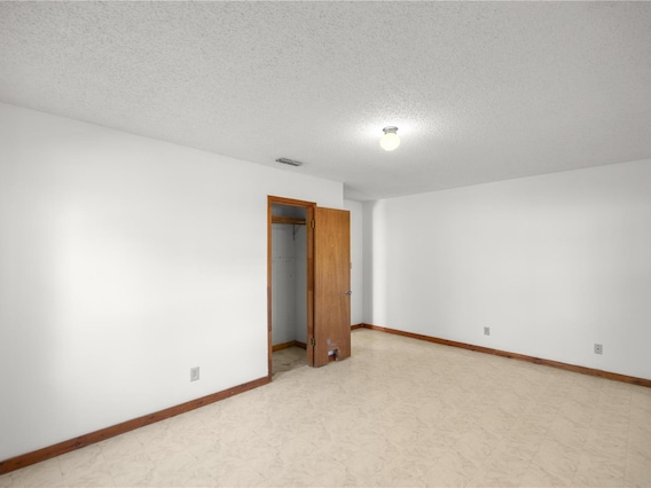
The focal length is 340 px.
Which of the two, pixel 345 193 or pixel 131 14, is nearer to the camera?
pixel 131 14

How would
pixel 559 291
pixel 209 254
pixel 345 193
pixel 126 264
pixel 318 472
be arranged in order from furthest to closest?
pixel 345 193
pixel 559 291
pixel 209 254
pixel 126 264
pixel 318 472

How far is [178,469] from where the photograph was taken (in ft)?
7.56

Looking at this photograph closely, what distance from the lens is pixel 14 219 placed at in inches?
91.5

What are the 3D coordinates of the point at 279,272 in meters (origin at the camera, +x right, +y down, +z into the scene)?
(-0.73, 0.44, 5.31)

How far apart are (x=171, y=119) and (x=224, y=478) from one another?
256 cm

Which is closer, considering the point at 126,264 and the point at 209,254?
the point at 126,264

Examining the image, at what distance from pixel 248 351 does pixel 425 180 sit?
10.7 feet

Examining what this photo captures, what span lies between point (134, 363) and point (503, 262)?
4631 mm

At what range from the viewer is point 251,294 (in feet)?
12.3

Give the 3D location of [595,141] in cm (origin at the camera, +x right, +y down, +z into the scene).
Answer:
(247, -94, 308)

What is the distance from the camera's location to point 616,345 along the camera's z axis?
385 cm

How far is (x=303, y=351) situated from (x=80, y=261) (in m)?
3.31

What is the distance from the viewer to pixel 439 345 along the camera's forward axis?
5.36 meters

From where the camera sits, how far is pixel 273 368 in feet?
14.2

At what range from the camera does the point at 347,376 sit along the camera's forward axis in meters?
4.01

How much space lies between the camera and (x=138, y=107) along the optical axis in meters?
2.37

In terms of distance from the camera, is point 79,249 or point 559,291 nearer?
point 79,249

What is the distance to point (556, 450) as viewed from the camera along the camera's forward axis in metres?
2.48

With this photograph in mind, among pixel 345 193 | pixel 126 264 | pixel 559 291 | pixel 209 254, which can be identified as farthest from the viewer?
pixel 345 193

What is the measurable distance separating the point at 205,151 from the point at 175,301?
148 centimetres

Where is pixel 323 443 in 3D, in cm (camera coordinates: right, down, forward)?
(-1, 153, 259)

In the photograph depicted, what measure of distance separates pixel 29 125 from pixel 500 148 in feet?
12.8
